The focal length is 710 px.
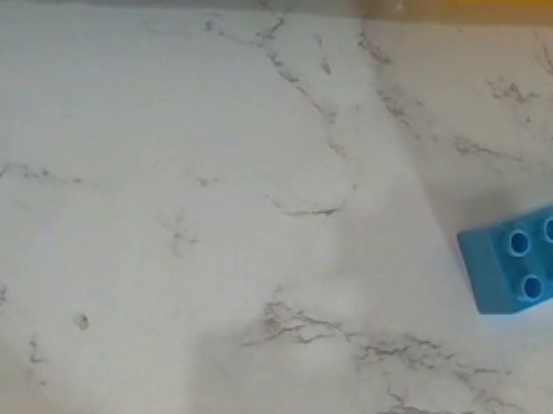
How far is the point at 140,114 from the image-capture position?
0.224 metres

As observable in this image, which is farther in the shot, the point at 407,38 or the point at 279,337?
the point at 407,38

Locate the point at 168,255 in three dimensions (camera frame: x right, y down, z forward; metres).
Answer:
(-0.033, 0.015, 0.220)

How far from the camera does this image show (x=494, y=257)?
9.35 inches

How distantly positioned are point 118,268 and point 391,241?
9.3 centimetres

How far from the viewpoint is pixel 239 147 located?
9.17 inches

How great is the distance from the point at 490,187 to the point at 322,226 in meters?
0.071

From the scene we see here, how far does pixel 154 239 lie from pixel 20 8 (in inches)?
3.09

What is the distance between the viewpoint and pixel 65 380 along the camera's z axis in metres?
0.206

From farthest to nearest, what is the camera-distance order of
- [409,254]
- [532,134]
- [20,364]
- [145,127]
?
[532,134] > [409,254] > [145,127] > [20,364]

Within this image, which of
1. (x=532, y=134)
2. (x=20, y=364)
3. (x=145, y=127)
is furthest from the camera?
(x=532, y=134)

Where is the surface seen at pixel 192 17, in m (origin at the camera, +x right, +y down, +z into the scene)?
(-0.027, -0.061, 0.234)

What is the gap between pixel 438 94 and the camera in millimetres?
261

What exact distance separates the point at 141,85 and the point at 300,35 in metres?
0.058

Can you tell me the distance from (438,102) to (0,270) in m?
0.159

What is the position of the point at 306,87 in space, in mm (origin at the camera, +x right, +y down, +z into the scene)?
(10, -40, 244)

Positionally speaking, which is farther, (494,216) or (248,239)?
(494,216)

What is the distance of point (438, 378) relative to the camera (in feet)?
0.803

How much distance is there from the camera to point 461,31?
26.8 cm

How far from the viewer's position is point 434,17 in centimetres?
26.5

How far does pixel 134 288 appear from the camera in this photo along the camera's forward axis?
21.6cm

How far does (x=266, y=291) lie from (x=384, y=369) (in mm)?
50
